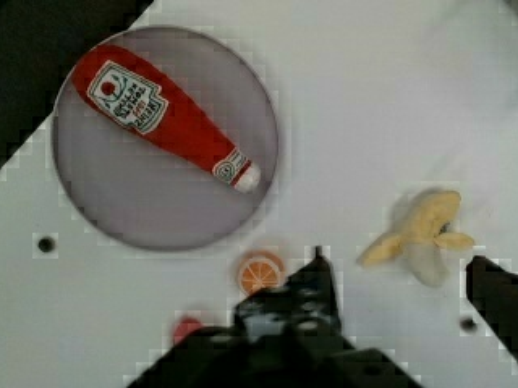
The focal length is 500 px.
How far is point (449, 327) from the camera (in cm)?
57.6
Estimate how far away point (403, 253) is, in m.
0.576
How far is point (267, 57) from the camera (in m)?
0.583
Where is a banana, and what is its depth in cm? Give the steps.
Position in the image: (420, 235)
Edges: (398, 217), (442, 260)
Apparent span = √((442 − 398)² + (260 − 217)²) = 62 px
Real span ≈ 7.1 cm
Depth = focal length × real span / apparent span = 500 × 7.1 / 62 = 57.3 cm
